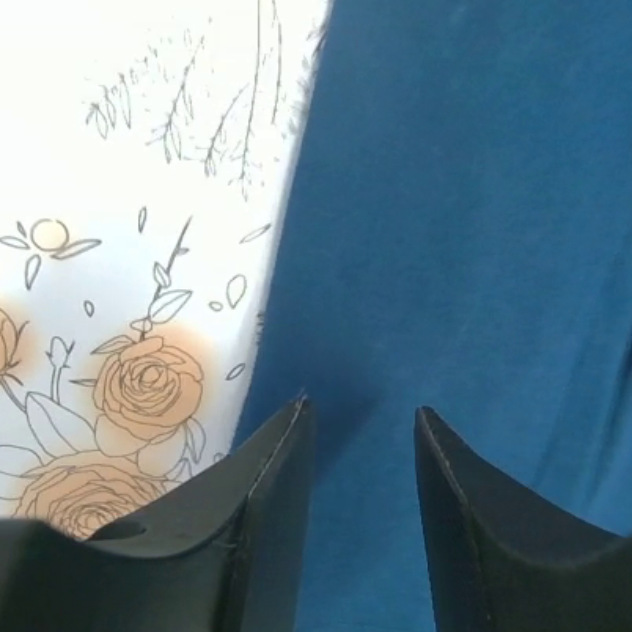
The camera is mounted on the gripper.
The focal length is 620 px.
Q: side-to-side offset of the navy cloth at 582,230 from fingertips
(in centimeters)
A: Maybe 6.3 centimeters right.
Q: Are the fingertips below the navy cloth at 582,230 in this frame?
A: Yes.
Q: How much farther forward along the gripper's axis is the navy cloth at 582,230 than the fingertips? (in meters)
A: The navy cloth at 582,230: 0.056 meters.
